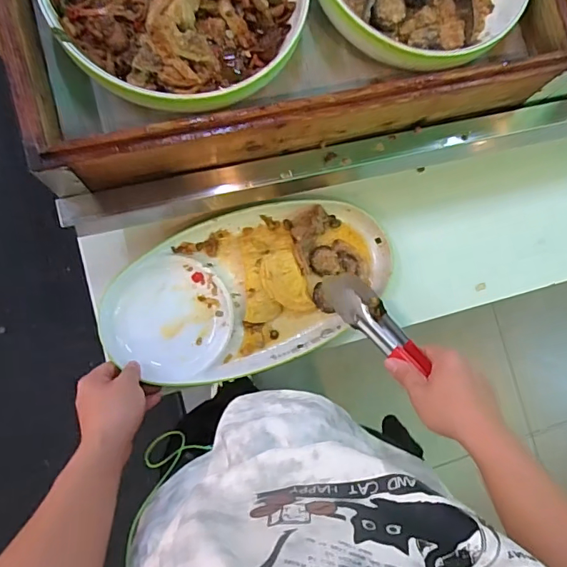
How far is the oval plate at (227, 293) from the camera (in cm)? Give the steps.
Edge pixels: (100, 340), (389, 245)
True size ≈ 38.2 cm
Size in pixels = √((389 − 100)² + (340 − 245)²) = 304 px
Focal length ≈ 480 px
Depth = focal length × true size ÷ size in pixels = 480 × 38.2 ÷ 304 = 60.3 cm
